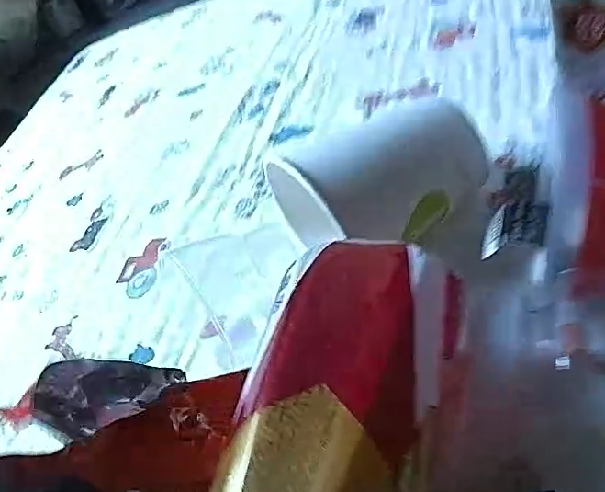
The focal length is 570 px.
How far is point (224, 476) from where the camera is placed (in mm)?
145

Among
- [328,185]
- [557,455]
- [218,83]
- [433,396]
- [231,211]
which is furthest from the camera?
[218,83]

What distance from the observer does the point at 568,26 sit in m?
0.191

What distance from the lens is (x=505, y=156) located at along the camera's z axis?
286 millimetres

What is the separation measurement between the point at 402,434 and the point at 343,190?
0.351ft

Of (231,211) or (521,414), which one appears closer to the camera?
(521,414)

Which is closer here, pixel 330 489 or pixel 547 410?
pixel 330 489

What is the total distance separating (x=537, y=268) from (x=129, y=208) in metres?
0.289

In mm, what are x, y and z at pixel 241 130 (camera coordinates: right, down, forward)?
(-43, -84, 399)

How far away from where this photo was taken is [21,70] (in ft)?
2.791

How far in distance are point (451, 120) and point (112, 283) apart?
222mm

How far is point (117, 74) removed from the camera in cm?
60.7

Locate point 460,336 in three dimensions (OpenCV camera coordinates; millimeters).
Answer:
(50, 27, 171)

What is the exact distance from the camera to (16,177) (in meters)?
0.543

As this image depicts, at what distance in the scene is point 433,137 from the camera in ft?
0.779

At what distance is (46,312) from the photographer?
1.154 feet

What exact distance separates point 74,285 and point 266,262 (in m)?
0.147

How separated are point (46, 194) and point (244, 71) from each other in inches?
8.03

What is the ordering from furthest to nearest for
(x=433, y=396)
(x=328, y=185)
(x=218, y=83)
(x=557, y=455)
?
1. (x=218, y=83)
2. (x=328, y=185)
3. (x=557, y=455)
4. (x=433, y=396)

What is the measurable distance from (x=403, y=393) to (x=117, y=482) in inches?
4.20

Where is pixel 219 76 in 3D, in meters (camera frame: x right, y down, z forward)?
(-0.073, -0.151, 0.482)

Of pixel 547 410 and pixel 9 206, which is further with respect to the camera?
pixel 9 206

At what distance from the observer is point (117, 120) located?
1.679ft
